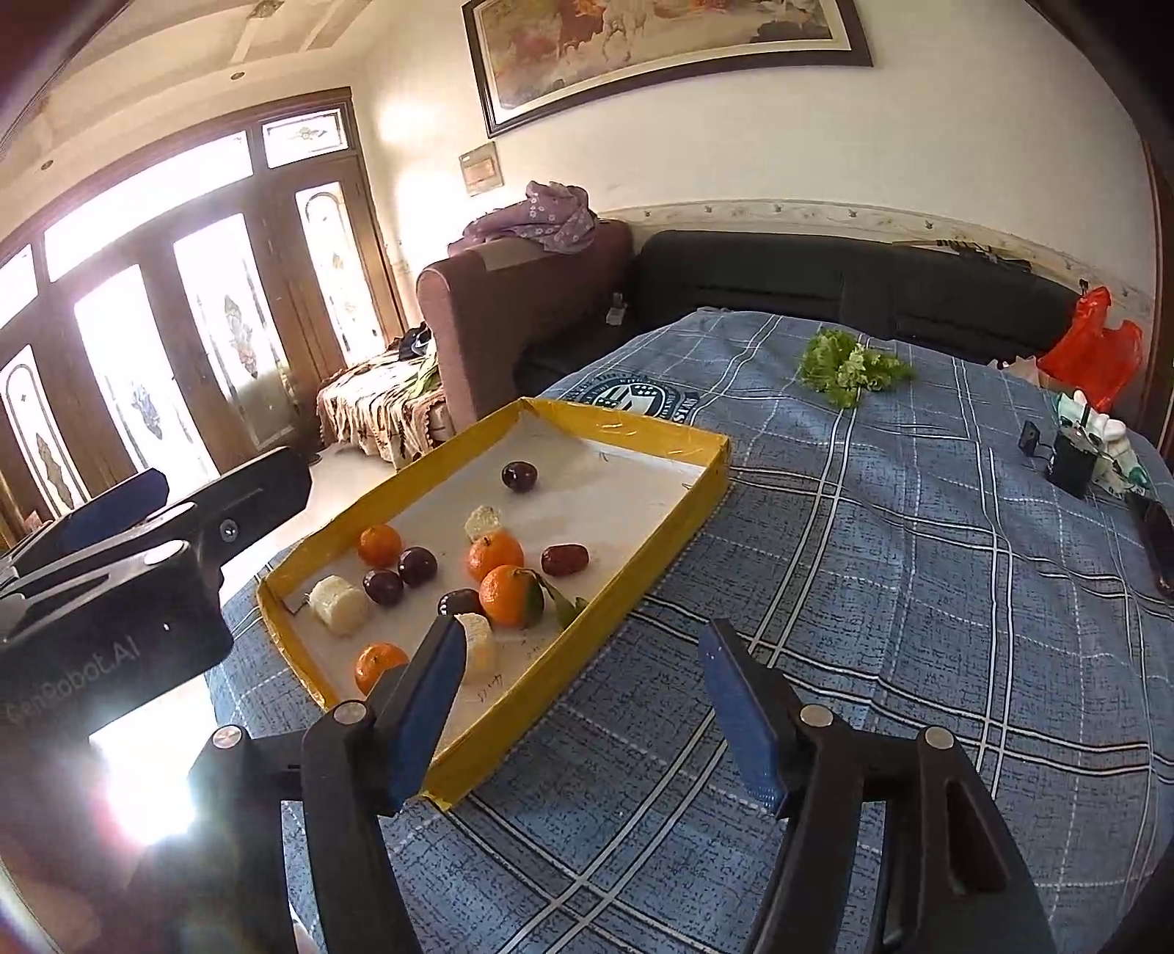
[request] Using the tangerine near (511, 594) as the baseline, is the shallow yellow-rimmed tray near (625, 485) farther from the camera or closer to it?
(1) closer
(2) farther
[reply] 2
[request] Locate the tangerine first; is the blue plaid cloth near (886, 551) on its left or right side in the image?
(1) right
(2) left
[reply] 1
[request] Does the width of the tangerine fall short of 7 cm?
(1) No
(2) Yes
[reply] 2
[request] The blue plaid cloth near (886, 551) doesn't move. Which way, right or left, does the shallow yellow-rimmed tray near (625, 485) need to travel in the image to reach it?
(1) left
(2) right
[reply] 2
